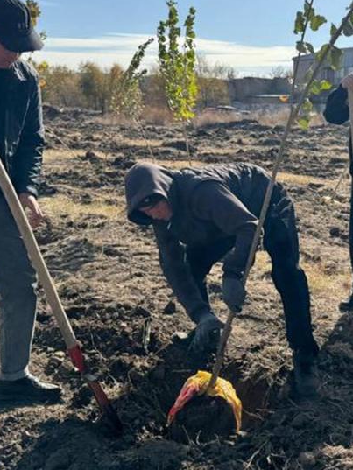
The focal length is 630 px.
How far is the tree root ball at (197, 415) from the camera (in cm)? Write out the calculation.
Edge pixels: (167, 428), (235, 428)
Real size ≈ 32.0 cm
Size in pixels = 235 − 167 = 68 px
Depth = focal length × real size / size in pixels = 630 × 32.0 / 68 = 296.5 cm
